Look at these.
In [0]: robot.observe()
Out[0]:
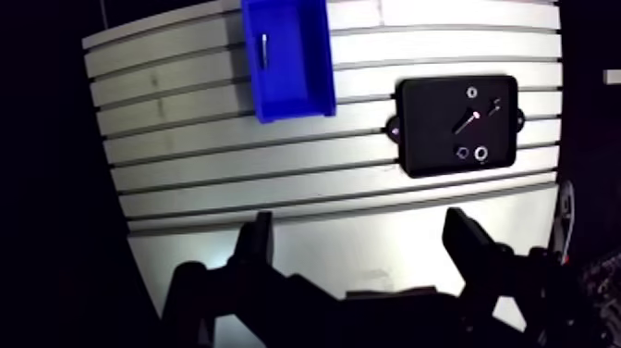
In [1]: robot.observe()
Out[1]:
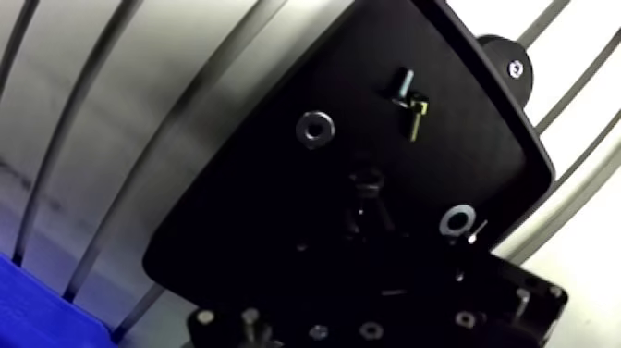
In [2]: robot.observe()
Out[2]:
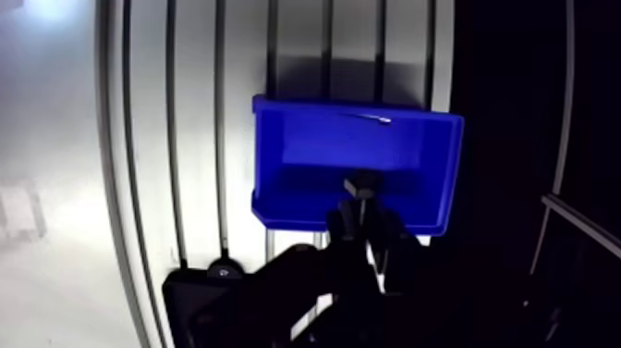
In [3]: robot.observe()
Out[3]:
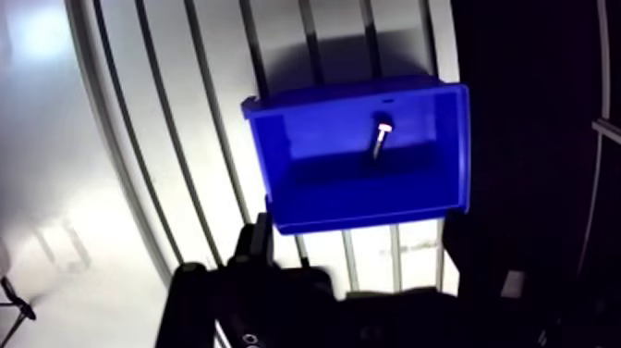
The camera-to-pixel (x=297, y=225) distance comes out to 283 millimeters.
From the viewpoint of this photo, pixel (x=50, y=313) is 492 millimeters away.
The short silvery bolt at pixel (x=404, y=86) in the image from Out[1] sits 145 millimeters from the camera.
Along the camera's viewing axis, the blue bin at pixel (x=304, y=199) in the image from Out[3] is 307 millimeters out.
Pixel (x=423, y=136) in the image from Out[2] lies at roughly 328 millimeters from the camera.
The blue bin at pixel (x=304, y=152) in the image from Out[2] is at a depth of 339 millimeters.
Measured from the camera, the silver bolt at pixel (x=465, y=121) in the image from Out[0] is 496 millimeters away.
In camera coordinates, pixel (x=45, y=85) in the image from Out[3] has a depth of 314 millimeters.
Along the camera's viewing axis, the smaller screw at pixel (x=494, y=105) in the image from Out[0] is 487 millimeters out.
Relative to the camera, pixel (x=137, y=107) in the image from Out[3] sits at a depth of 326 millimeters.
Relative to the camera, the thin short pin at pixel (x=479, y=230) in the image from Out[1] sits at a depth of 190 millimeters.
